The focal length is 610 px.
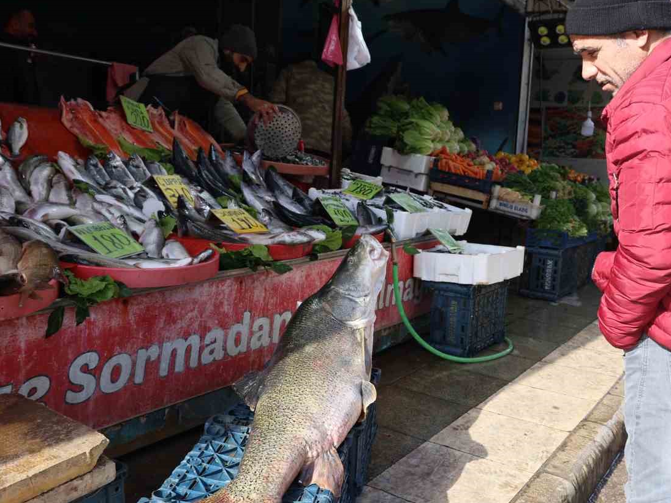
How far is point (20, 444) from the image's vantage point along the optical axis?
2156mm

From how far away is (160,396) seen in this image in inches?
131

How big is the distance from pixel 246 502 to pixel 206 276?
1410mm

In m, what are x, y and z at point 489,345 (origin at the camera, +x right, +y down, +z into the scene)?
(1.48, 0.90, 5.77)

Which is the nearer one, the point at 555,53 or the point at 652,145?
the point at 652,145

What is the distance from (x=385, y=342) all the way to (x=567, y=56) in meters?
8.76

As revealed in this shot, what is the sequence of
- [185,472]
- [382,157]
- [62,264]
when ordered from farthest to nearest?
[382,157] → [62,264] → [185,472]

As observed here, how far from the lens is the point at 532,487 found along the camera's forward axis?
321cm

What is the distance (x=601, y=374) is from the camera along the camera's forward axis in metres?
5.03

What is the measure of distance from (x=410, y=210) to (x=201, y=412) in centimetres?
285

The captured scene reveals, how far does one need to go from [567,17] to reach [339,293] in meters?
1.45

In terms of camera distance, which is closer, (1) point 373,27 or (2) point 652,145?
(2) point 652,145

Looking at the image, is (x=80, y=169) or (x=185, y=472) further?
(x=80, y=169)

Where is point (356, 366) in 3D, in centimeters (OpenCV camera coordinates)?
(9, 50, 265)

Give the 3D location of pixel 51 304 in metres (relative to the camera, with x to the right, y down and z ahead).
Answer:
(-1.20, 0.23, 2.71)

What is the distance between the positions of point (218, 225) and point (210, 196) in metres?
0.43

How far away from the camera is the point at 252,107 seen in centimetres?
562

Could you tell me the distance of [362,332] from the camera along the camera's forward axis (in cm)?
275

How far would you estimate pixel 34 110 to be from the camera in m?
4.49

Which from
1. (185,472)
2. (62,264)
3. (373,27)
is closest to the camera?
(185,472)

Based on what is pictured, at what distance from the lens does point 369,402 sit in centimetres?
263

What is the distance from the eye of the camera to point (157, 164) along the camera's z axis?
446 cm

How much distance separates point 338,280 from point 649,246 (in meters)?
1.34
